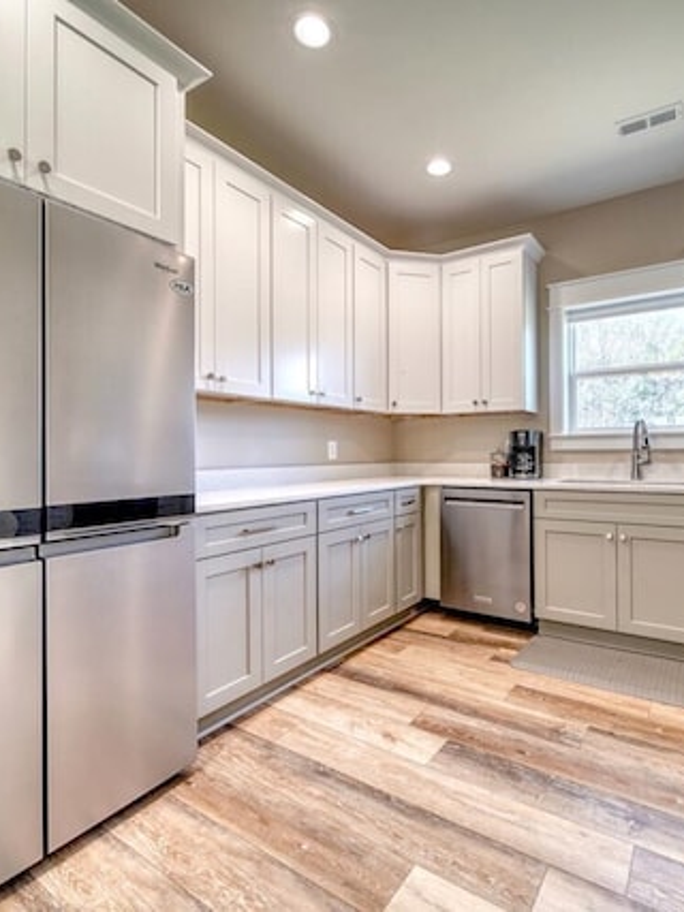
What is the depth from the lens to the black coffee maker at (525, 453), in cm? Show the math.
Edge pixels: (526, 428), (526, 479)
Actual span parallel to the image plane ≈ 35.8 cm
Span in pixels = 479 − 428 = 51 px
Focal length ≈ 490 px
Distance from the camera = focal length × actual span ÷ span in pixels = 490 × 35.8 ÷ 51 = 344.0 cm
